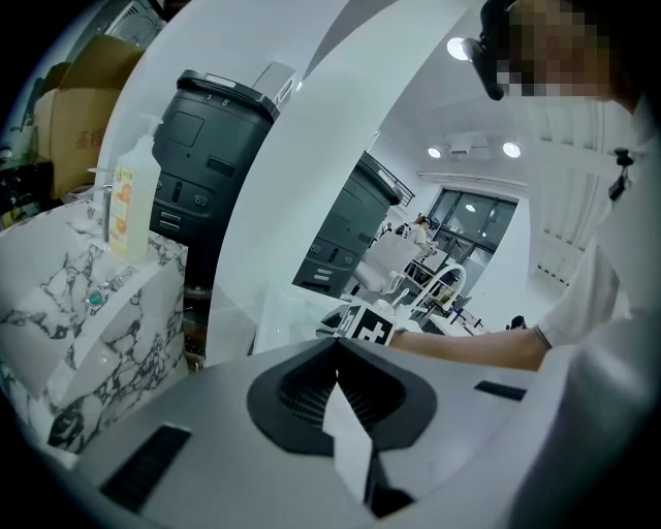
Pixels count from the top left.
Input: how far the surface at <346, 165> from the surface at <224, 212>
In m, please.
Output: approx 0.561m
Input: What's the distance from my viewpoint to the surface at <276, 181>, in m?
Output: 0.316m from the camera.
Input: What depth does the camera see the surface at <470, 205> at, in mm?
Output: Close to 4508mm.
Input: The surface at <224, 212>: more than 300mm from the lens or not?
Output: Yes
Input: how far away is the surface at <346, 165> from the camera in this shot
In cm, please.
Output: It's 34.1cm away.
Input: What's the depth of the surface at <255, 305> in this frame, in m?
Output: 0.445m from the camera.
